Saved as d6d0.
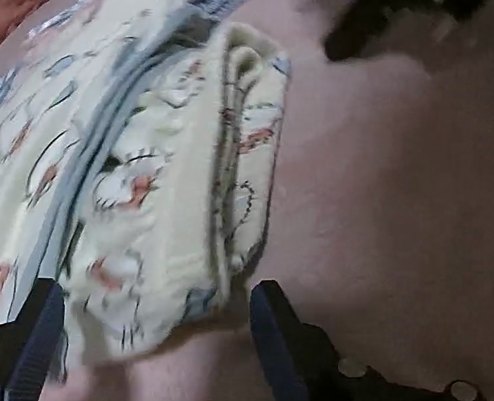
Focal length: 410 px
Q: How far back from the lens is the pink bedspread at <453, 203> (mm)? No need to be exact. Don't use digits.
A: One hundred seventeen millimetres.
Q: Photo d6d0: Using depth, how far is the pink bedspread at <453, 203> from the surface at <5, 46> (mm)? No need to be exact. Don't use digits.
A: Nine hundred twenty millimetres.
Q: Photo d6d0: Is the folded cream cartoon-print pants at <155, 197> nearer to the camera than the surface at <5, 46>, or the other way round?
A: The folded cream cartoon-print pants at <155, 197>.
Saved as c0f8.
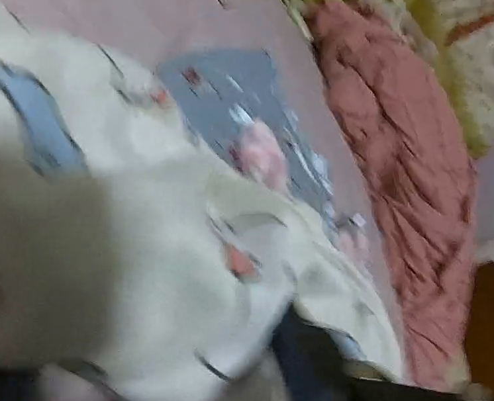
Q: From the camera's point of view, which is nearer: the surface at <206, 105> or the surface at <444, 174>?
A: The surface at <206, 105>.
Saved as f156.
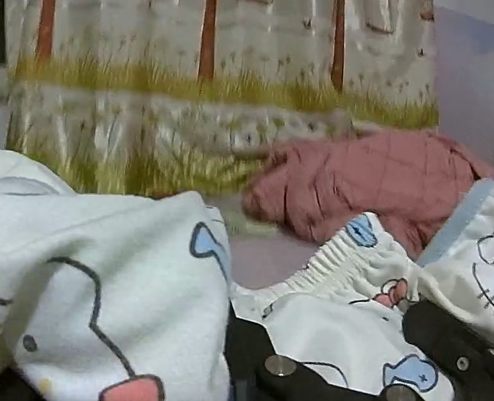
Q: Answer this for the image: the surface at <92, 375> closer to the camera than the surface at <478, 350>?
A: Yes.
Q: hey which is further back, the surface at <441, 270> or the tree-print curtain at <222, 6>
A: The tree-print curtain at <222, 6>.
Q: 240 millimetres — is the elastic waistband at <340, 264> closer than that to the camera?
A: Yes.
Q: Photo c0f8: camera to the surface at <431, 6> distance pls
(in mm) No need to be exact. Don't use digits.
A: One thousand fifty-four millimetres.
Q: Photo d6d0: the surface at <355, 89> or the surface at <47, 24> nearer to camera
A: The surface at <355, 89>.
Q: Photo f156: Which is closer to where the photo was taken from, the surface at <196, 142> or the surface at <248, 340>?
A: The surface at <248, 340>.
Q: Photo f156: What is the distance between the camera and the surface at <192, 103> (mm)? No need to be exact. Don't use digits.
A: One thousand two hundred three millimetres.
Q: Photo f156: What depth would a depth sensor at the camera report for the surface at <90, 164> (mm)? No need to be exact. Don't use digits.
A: One thousand ninety-two millimetres.
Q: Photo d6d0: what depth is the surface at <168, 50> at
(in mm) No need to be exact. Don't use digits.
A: Two hundred four millimetres.
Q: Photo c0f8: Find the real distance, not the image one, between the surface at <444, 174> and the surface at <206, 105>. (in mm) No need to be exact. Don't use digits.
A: Nine hundred eighteen millimetres.
